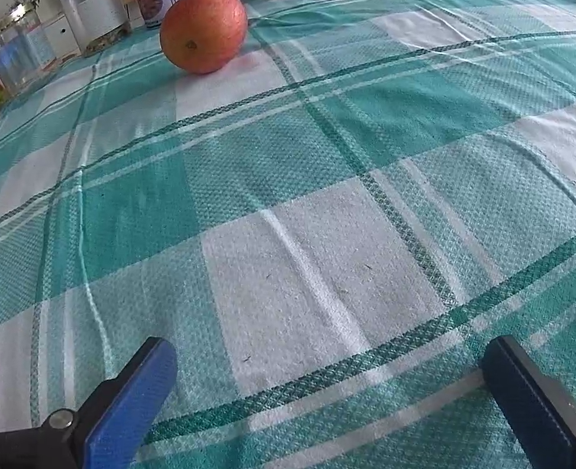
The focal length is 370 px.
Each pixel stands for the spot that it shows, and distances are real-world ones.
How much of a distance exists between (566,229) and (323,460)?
0.130 meters

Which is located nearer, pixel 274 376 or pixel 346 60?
pixel 274 376

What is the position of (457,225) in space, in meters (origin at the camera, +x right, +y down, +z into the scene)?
(0.067, -0.004, 0.134)

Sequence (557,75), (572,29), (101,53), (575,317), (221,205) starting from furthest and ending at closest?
(101,53) → (572,29) → (557,75) → (221,205) → (575,317)

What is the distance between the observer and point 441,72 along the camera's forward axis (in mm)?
204

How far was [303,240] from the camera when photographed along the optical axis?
144 millimetres

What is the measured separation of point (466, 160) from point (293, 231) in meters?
0.088

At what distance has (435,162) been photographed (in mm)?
157

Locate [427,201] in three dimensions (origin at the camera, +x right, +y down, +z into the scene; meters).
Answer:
(0.058, -0.014, 0.145)

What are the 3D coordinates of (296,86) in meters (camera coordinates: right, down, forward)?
(0.004, -0.095, 0.220)

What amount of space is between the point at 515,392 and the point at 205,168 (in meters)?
0.170

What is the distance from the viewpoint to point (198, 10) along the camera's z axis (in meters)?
0.215

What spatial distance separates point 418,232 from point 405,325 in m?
0.040

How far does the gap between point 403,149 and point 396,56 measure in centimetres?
10.3

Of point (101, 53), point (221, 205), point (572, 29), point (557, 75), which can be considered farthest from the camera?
point (101, 53)

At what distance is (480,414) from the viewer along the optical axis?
90 millimetres

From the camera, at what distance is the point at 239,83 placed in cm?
23.5

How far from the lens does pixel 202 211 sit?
16.6 centimetres

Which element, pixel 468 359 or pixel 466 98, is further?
pixel 466 98

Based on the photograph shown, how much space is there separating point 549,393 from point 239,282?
11.0 cm

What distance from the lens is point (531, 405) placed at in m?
0.067

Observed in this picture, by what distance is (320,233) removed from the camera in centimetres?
14.5

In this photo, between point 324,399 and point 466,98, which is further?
point 466,98
